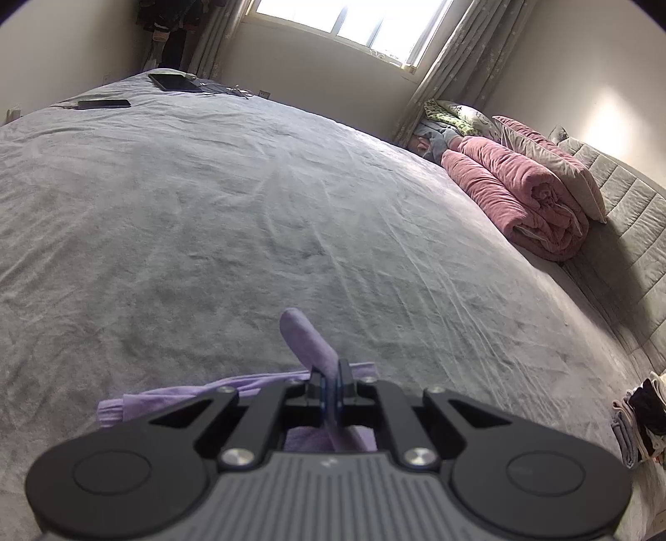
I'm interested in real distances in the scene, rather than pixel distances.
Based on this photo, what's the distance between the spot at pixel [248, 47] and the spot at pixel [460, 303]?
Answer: 2.353 m
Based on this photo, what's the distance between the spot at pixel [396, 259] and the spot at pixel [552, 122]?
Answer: 1.938 m
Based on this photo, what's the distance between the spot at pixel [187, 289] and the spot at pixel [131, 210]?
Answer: 0.155 m
